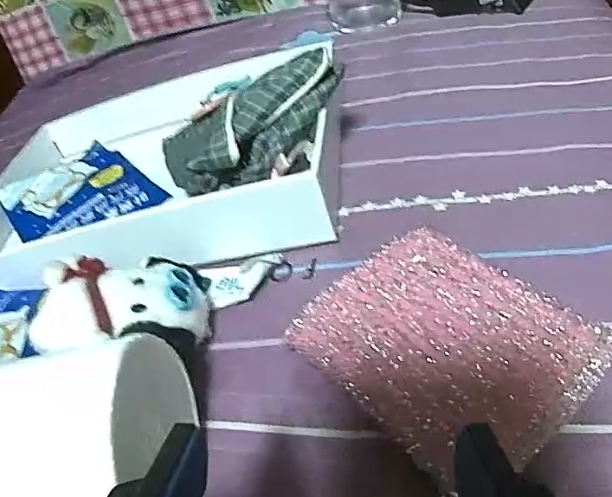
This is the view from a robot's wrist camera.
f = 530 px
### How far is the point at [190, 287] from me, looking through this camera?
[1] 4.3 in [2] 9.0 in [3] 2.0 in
[2]

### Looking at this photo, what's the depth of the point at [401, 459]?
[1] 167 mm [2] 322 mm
[1]

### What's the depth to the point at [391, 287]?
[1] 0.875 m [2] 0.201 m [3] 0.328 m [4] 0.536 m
[2]

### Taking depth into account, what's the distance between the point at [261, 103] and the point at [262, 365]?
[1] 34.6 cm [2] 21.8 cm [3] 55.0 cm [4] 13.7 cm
[4]

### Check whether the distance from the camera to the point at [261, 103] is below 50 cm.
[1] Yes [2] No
[1]

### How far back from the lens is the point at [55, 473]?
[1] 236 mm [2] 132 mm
[2]

